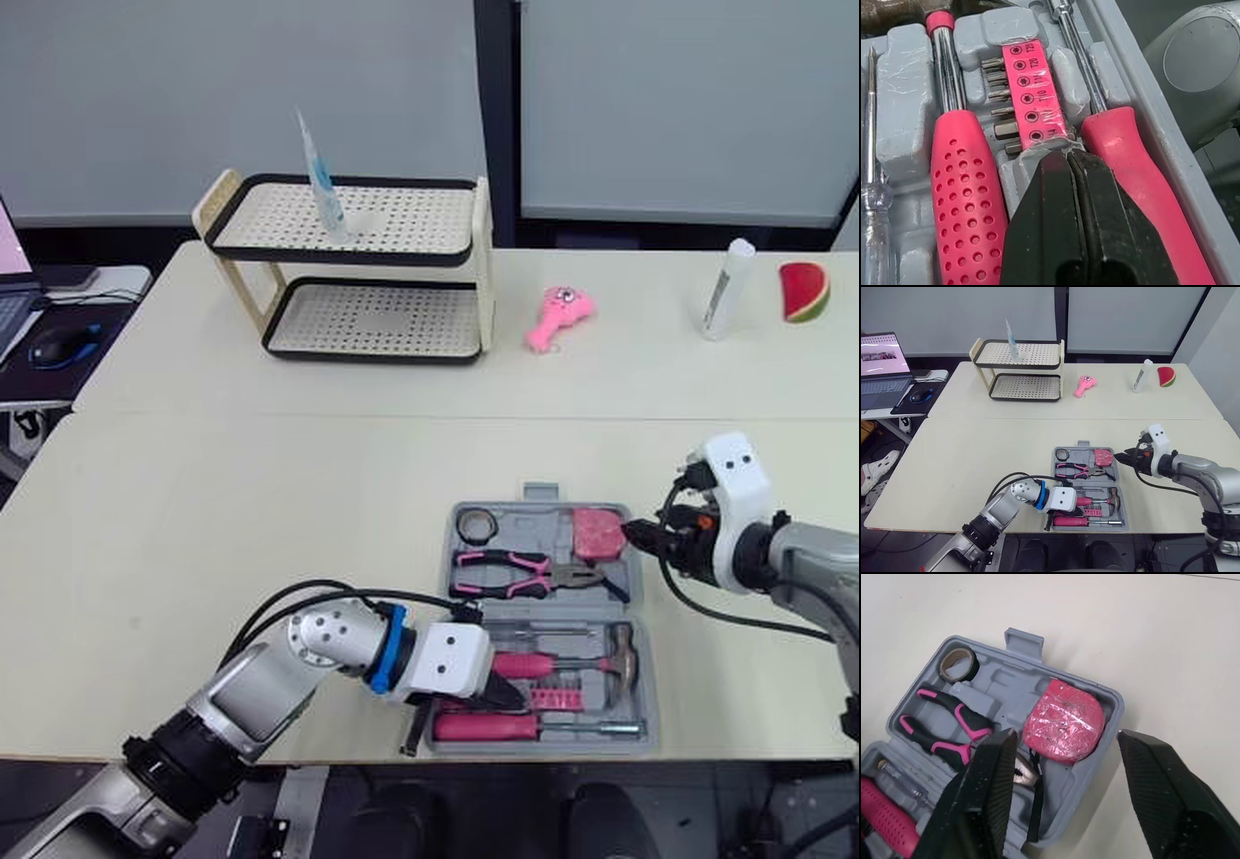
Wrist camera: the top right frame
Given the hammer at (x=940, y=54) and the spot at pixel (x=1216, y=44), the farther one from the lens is the spot at pixel (x=1216, y=44).
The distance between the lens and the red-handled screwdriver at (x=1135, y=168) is 9.6 centimetres.
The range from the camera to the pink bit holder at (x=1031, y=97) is 10.4 centimetres.
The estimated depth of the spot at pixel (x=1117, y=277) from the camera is 5.9 centimetres.
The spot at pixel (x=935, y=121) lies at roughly 10.9 centimetres from the camera.
